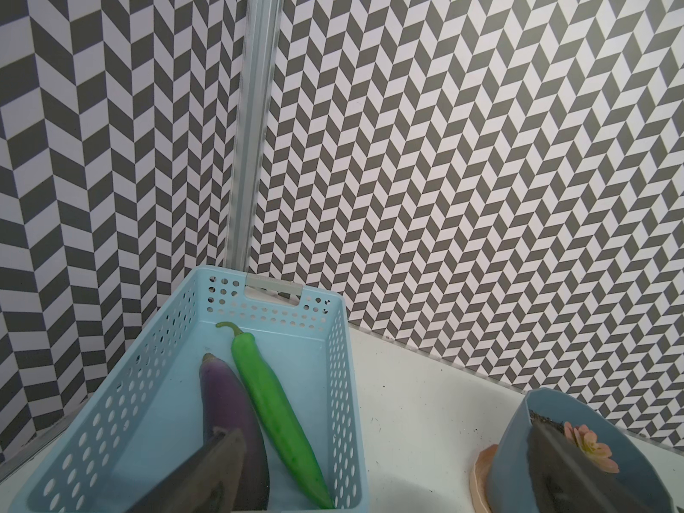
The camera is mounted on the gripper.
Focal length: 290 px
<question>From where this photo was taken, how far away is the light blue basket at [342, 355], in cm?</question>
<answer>approximately 36.1 centimeters</answer>
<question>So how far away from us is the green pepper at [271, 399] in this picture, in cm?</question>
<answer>approximately 32.9 centimeters</answer>
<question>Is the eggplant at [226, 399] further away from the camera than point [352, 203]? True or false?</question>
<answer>false</answer>
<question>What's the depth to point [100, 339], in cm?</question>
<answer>approximately 35.7 centimeters</answer>
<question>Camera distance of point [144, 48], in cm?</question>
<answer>approximately 30.4 centimeters</answer>
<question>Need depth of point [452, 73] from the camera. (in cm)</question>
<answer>approximately 39.2 centimeters</answer>
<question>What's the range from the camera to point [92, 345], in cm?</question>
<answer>approximately 34.8 centimeters</answer>
